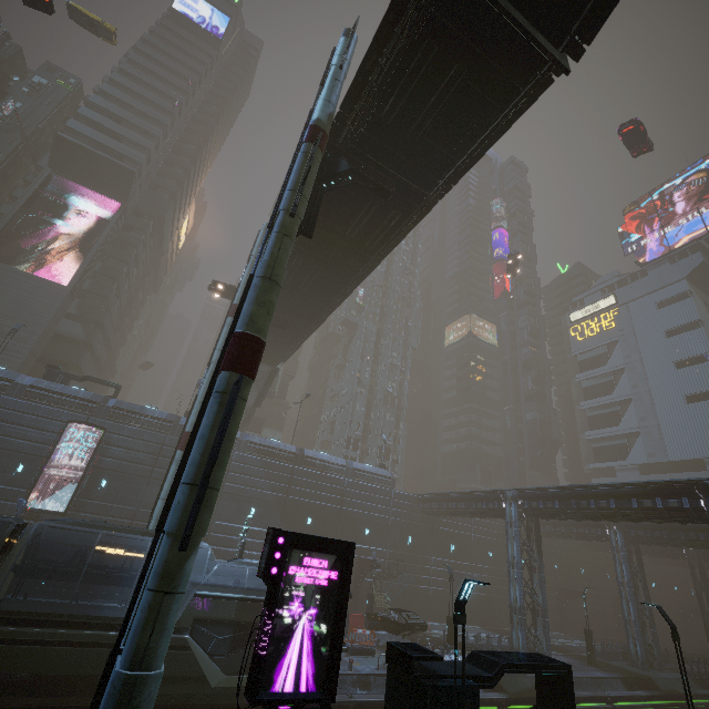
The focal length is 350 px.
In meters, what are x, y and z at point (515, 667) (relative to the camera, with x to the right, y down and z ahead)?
(4.49, 8.72, 9.88)

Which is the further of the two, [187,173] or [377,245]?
[187,173]

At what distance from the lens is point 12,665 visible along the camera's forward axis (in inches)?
458

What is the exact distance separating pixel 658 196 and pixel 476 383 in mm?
51052

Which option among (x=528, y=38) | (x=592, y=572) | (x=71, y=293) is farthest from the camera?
(x=592, y=572)

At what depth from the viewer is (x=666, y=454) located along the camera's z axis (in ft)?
181

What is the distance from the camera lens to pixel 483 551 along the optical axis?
142ft

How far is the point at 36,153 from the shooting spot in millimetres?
48031

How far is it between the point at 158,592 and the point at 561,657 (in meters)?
39.3

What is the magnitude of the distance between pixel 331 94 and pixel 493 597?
165ft

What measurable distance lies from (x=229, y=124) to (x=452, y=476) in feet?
291

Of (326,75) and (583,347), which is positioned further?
(583,347)

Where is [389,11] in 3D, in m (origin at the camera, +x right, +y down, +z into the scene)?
(1.11, -10.90, 11.27)

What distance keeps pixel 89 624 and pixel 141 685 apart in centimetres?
1013

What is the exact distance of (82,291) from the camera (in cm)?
4525

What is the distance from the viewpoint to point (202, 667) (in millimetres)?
13750

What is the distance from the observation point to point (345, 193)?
54.1 feet

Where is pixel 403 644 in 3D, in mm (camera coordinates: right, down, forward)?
(1319, 7751, 9484)

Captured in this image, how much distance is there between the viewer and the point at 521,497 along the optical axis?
29781 mm

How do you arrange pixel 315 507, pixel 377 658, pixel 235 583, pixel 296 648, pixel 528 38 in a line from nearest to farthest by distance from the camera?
pixel 296 648 → pixel 528 38 → pixel 235 583 → pixel 377 658 → pixel 315 507

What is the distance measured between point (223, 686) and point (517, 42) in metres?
25.0

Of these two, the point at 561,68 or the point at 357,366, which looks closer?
the point at 561,68

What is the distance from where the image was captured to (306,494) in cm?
3531
